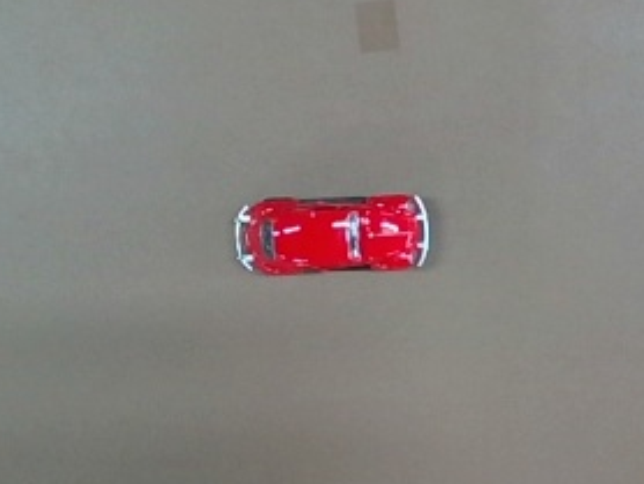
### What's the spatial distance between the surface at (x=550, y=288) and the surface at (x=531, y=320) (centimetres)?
~2.3 cm

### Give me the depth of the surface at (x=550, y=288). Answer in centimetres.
That's 54.6 cm.

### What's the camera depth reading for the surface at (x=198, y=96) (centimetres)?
57.1 cm, roughly.

